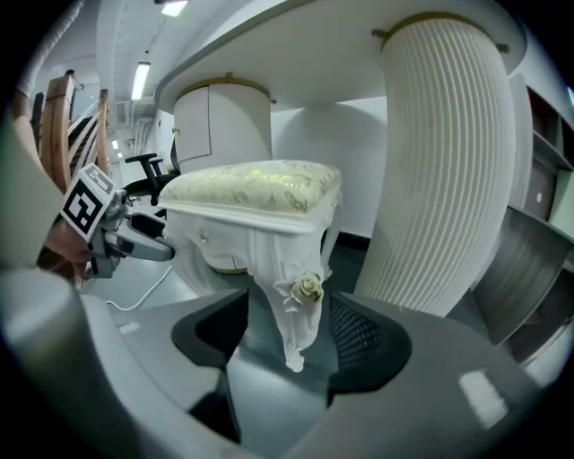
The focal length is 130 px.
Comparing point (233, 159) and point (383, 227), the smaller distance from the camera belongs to point (383, 227).
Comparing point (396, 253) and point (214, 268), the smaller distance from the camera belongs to point (396, 253).
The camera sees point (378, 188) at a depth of 55 cm.
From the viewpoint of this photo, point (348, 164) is 58 cm away.
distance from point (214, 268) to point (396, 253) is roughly 67 cm
